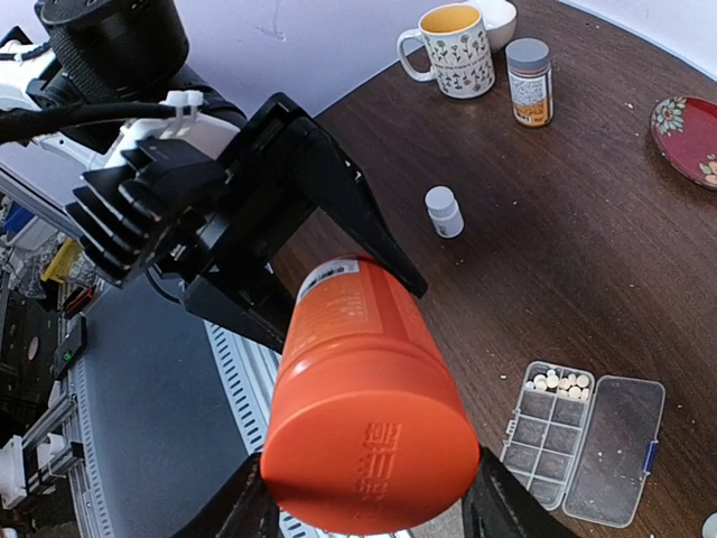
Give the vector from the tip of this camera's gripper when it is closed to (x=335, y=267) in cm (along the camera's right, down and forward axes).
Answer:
(-1.3, -5.4, 6.0)

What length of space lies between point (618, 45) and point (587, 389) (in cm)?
53.5

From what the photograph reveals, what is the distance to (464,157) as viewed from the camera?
46.2 centimetres

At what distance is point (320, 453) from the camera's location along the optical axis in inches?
2.99

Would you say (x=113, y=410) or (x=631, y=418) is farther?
(x=113, y=410)

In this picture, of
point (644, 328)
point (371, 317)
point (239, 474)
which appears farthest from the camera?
point (644, 328)

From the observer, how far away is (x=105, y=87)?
128mm

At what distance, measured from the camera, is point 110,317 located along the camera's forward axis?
612 millimetres

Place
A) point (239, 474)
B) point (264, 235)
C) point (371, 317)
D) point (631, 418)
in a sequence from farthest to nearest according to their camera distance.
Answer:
1. point (631, 418)
2. point (264, 235)
3. point (371, 317)
4. point (239, 474)

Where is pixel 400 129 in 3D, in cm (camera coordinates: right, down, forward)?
(5.3, -19.8, 52.7)

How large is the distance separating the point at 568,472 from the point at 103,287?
2.741 feet

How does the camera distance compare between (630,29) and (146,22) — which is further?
(630,29)

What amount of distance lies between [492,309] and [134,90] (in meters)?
0.349

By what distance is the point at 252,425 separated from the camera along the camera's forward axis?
408 mm

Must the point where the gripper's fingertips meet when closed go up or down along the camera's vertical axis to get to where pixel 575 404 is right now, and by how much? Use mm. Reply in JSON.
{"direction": "down", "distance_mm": 70}

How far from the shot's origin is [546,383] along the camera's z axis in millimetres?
309

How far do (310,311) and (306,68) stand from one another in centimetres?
61.2

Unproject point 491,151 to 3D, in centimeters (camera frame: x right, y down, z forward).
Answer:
(16.1, -14.5, 45.0)

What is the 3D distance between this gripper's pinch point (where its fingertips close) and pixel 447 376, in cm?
3.3

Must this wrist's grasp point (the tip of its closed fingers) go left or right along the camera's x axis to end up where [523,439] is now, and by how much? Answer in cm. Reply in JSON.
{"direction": "right", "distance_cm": 14.2}

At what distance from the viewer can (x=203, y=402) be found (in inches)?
17.61

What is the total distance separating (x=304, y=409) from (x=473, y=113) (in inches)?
20.02

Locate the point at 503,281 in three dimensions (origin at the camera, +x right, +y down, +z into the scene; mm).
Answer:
(144, 16, 374)

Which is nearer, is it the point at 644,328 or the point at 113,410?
the point at 644,328

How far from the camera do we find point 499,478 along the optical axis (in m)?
0.073

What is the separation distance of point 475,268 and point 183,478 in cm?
45.2

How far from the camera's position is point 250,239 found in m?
0.185
